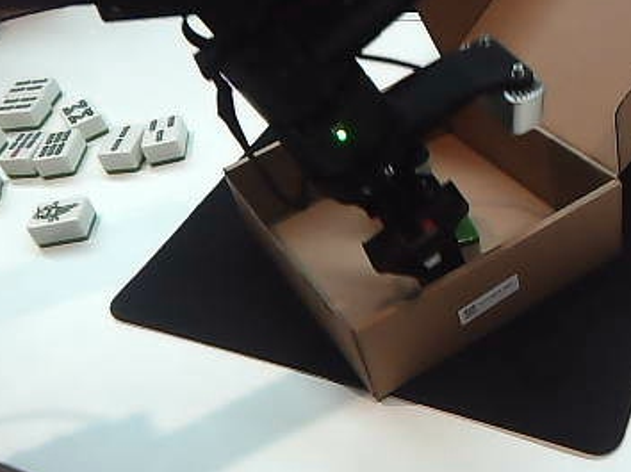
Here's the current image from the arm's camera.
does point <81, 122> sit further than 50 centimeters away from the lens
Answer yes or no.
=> Yes
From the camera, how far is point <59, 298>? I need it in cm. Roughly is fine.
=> ~62 centimeters
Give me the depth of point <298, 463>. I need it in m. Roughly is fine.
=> ~0.46 meters
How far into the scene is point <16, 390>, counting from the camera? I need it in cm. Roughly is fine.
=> ~56 centimeters
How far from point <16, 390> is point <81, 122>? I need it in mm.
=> ~303 millimeters
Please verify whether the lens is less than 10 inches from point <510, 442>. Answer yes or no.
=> No
